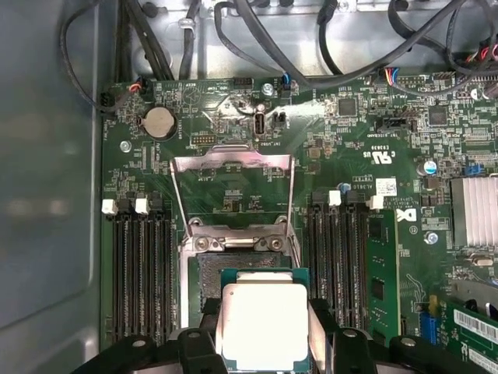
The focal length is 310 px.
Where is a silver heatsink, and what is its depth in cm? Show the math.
Pixel: (475, 195)
Endpoints: (474, 178), (474, 245)
Apparent size = 245 - 178 = 67 px
Actual size ≈ 4.0 cm
Depth = focal length * actual size / apparent size = 310 * 4.0 / 67 = 18.5 cm
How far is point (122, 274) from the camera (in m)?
0.196
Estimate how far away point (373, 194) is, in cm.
19.6
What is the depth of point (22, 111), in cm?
13.9
